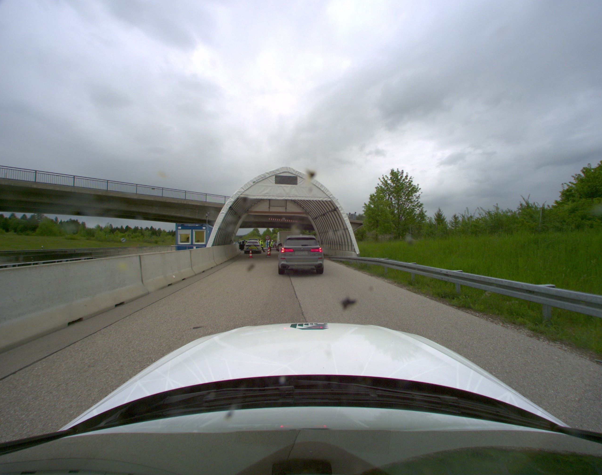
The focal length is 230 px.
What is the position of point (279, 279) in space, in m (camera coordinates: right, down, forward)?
(-0.81, 1.57, 8.71)

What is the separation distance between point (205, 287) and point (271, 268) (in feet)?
15.4

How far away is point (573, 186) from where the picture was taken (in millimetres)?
14695

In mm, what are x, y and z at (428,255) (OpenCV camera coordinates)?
(5844, 820, 10300)

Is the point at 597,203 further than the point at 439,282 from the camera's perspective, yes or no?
Yes

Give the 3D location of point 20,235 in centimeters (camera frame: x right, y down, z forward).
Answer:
(-7516, -39, 6261)

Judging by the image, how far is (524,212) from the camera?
1489 centimetres

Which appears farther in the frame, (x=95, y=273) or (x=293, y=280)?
(x=293, y=280)

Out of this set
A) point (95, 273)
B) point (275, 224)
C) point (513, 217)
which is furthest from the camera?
point (275, 224)

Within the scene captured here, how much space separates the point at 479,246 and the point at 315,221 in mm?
18048

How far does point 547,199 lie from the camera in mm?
13962

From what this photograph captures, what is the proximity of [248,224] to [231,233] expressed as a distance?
17801 millimetres

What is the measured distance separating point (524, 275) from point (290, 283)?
21.8 ft

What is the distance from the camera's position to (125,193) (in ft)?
90.9

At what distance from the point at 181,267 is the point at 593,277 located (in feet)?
39.9

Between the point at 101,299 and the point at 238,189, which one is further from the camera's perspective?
the point at 238,189

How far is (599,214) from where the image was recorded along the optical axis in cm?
934

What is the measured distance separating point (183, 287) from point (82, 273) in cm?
283

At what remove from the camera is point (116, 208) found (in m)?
26.6

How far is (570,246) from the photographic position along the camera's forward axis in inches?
251

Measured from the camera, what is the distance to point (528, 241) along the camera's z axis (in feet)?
23.8

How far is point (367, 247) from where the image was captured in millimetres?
17722

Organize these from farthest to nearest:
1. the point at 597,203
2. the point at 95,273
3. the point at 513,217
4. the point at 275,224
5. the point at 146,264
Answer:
the point at 275,224 → the point at 513,217 → the point at 597,203 → the point at 146,264 → the point at 95,273
